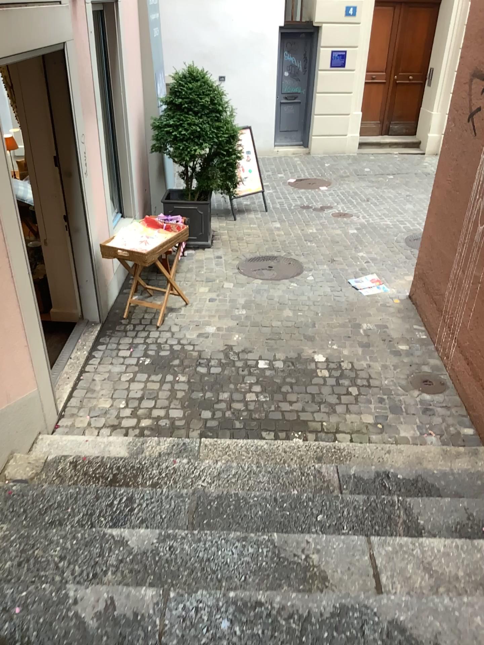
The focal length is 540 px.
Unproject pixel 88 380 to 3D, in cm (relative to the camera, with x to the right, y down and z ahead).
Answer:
(-111, 47, 392)

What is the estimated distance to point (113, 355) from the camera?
4.25m

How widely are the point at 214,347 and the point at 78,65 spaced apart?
230 centimetres

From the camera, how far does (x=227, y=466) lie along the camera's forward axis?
2912mm

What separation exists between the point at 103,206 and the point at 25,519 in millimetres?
2865

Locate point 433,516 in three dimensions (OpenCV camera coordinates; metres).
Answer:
(0.84, 0.88, 2.34)

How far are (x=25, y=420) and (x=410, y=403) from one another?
2.51 metres

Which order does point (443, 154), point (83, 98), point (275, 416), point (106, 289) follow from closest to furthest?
point (275, 416) < point (83, 98) < point (443, 154) < point (106, 289)

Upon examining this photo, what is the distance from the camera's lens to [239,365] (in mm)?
4180

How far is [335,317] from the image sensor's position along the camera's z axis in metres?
4.77

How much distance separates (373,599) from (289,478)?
1.05 meters

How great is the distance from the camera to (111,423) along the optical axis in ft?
11.3

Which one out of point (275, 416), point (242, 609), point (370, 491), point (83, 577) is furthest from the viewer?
point (275, 416)

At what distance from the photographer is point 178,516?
228cm

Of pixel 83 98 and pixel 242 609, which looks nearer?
pixel 242 609

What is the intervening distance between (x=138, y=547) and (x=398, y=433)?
198 centimetres

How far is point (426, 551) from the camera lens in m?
2.06

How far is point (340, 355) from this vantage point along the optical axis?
14.1ft

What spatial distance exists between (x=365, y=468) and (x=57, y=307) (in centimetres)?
296

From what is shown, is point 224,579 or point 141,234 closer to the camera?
point 224,579

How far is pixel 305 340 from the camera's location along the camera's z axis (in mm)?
4477

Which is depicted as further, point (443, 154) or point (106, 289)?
point (106, 289)

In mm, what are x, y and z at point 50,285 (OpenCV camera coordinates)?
(-1622, -262, 4574)
